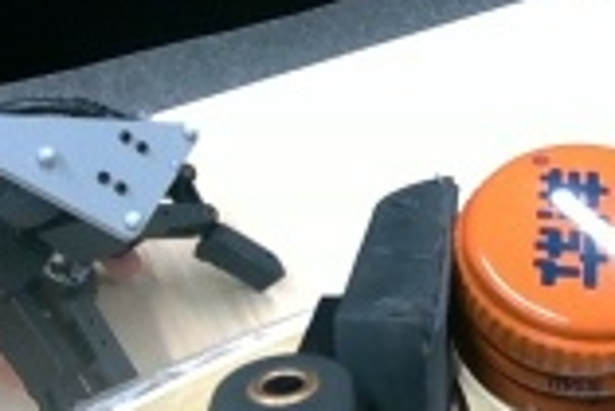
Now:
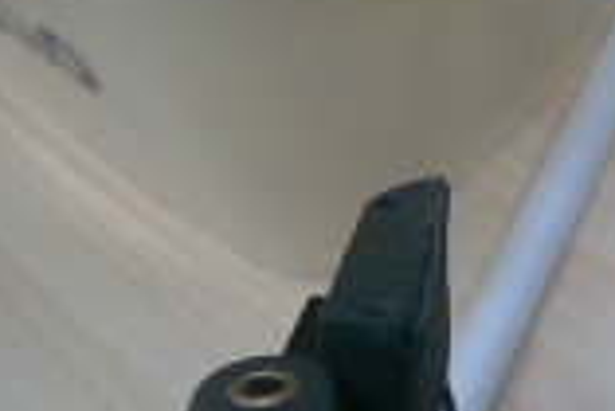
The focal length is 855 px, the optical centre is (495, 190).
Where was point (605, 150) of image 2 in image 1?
out of view
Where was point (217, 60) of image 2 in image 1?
out of view
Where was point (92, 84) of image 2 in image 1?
out of view
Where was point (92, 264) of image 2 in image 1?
out of view
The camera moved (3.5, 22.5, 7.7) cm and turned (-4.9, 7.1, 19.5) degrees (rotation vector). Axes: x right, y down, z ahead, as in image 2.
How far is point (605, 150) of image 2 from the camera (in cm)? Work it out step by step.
In image 1: out of view, so can't triangulate
Depth by eye ≈ 20.0 cm
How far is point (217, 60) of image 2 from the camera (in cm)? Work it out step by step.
In image 1: out of view, so can't triangulate
Depth by eye ≈ 13.3 cm
